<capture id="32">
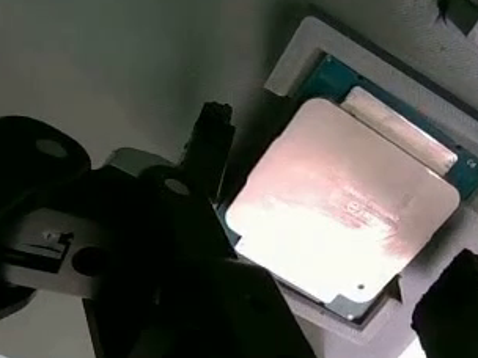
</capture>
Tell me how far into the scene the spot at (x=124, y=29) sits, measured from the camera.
15 cm.
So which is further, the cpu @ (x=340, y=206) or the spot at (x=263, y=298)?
The cpu @ (x=340, y=206).
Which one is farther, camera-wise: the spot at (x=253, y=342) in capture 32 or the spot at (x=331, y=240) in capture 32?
The spot at (x=331, y=240) in capture 32.
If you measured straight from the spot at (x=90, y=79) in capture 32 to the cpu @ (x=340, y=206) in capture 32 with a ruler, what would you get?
6 cm.
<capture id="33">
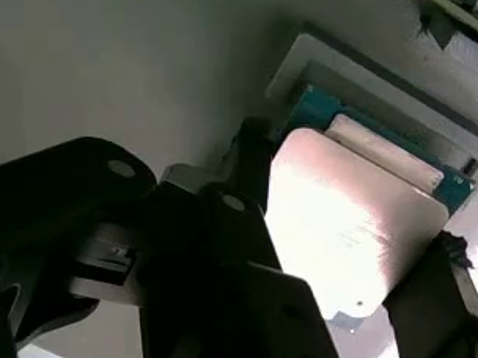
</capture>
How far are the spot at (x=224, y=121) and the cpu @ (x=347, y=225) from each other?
5 cm.
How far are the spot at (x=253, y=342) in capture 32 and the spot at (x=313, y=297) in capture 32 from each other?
8 cm.
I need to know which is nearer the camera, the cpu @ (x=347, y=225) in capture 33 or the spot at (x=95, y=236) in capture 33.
The spot at (x=95, y=236) in capture 33.
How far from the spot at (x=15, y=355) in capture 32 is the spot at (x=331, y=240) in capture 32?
11 cm.
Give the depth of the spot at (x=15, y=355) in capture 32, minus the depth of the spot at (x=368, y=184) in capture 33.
6 cm.
